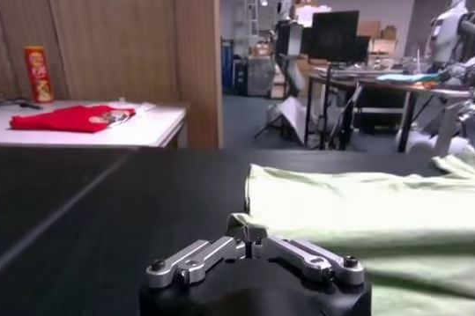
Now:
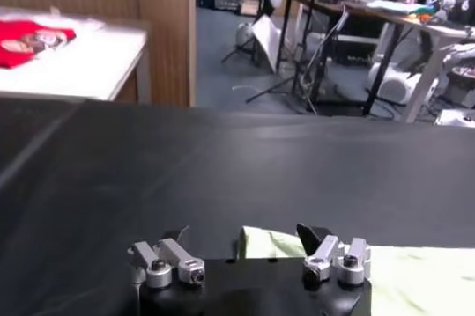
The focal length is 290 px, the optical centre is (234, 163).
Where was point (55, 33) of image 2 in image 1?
[122, 112]
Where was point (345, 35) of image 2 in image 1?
[369, 107]
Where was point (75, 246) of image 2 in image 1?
[135, 212]
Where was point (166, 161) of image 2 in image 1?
[194, 176]
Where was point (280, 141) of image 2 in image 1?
[276, 165]
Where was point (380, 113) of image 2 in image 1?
hidden
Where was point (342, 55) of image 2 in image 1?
[369, 125]
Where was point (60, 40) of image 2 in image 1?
[125, 116]
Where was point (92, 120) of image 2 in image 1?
[146, 157]
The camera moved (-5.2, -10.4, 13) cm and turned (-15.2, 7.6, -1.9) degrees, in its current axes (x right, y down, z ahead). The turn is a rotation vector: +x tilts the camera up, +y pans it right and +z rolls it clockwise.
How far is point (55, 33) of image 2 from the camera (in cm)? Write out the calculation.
Match in image 1: (122, 112)
Lens distortion: small
With the camera's turn undone = (122, 112) rotated by (15.2, -7.6, 1.9) degrees = (65, 15)
Disparity in y = 15 - 33 = -18 px
Pixels from centre = 15 - 163 = -148 px
Depth = (focal length * move down - pixels from centre * move ahead) / disparity = (290 * (-10.4) - (-148) * 13) / (-18) = (-3016 - (-1924)) / (-18) = -1092 / (-18) = 60.7 cm
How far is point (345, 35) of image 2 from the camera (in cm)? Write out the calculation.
Match in image 1: (369, 107)
Lens distortion: small
With the camera's turn undone = (369, 107) rotated by (15.2, -7.6, 1.9) degrees = (337, 31)
Disparity in x = 337 - 345 = -8 px, too small to triangulate
Estimated depth ≈ 352.1 cm
